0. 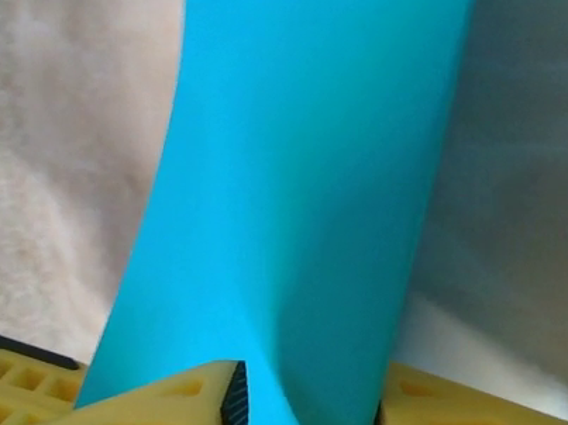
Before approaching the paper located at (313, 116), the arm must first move 0.2 cm to the right and 3.5 cm up.
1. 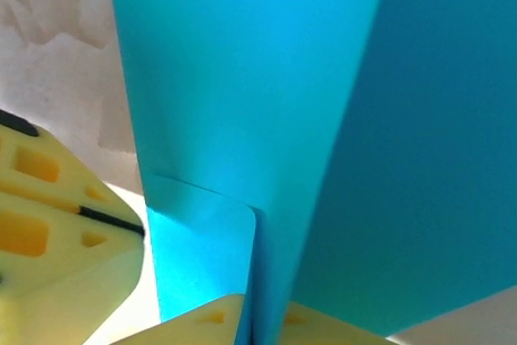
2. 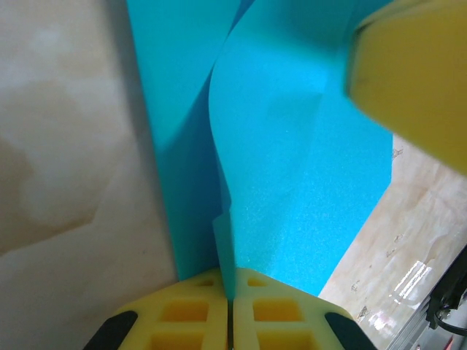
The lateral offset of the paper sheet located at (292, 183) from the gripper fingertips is 2.1 cm to the right.
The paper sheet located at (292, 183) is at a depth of 9.8 cm.
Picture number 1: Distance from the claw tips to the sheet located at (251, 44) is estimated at 5.7 cm.
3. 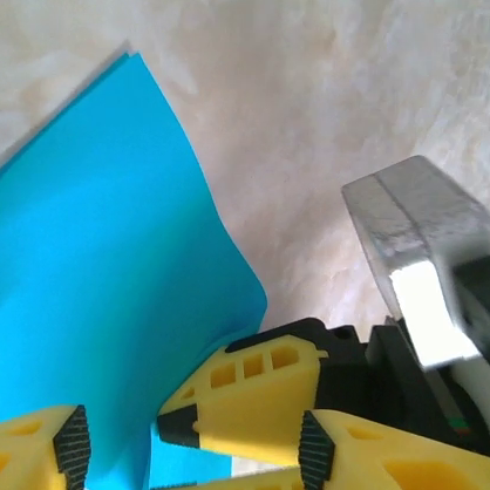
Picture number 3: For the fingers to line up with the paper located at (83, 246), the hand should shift 3.1 cm to the left.
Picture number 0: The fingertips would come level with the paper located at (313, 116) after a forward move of 3.8 cm.
